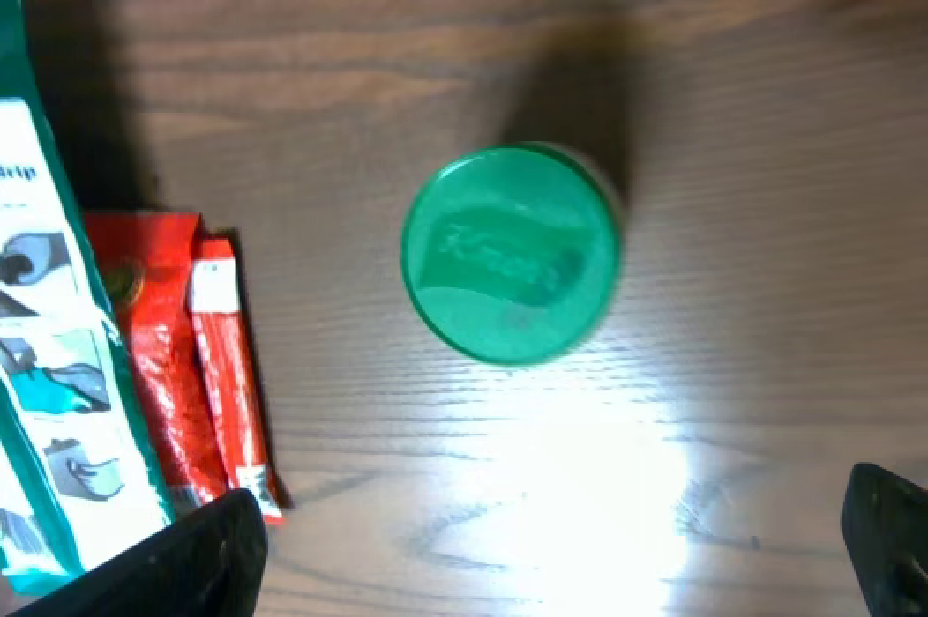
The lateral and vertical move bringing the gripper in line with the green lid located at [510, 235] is 8 mm left and 23 mm up.
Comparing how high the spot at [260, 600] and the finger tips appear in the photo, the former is lower.
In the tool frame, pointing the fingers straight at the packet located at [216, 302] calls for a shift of 156 mm left and 37 mm down.
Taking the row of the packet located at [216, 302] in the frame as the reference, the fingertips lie below it.
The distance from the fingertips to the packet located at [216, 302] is 240 mm.
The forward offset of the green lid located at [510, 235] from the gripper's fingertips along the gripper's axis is 88 mm.
